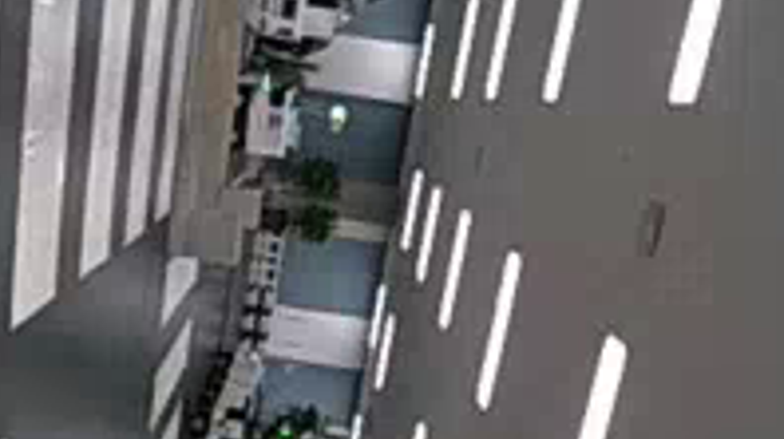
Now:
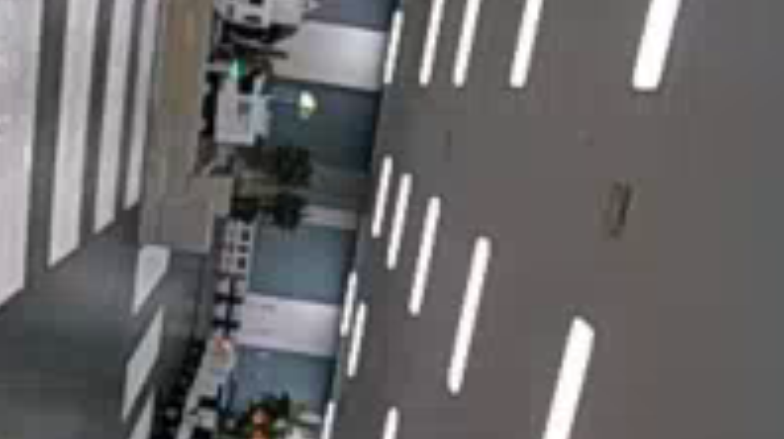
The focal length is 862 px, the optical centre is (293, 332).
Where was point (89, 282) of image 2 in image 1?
[118, 294]
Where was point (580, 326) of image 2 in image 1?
[612, 345]
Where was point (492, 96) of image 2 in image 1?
[526, 111]
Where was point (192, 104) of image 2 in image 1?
[223, 117]
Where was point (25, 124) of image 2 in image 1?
[59, 138]
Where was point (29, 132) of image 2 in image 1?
[62, 146]
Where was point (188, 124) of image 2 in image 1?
[219, 137]
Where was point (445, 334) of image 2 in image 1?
[474, 348]
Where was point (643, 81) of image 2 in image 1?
[679, 96]
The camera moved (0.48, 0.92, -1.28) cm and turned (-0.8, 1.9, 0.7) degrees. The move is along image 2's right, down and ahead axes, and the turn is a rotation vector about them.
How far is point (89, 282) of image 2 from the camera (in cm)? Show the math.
Same point in image 1: (118, 294)
Lens distortion: small
Without the rotation = (118, 294) rotated by (0.8, -1.9, -0.7) degrees = (87, 284)
Shift in x = 87 − 89 = -2 px, too small to triangulate
Depth by eye ≈ 514.8 cm
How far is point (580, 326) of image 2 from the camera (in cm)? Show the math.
Same point in image 1: (612, 345)
Lens distortion: small
Without the rotation = (612, 345) rotated by (0.8, -1.9, -0.7) degrees = (580, 329)
Shift in y = 329 − 326 = 3 px, too small to triangulate
Depth by eye ≈ 436.6 cm
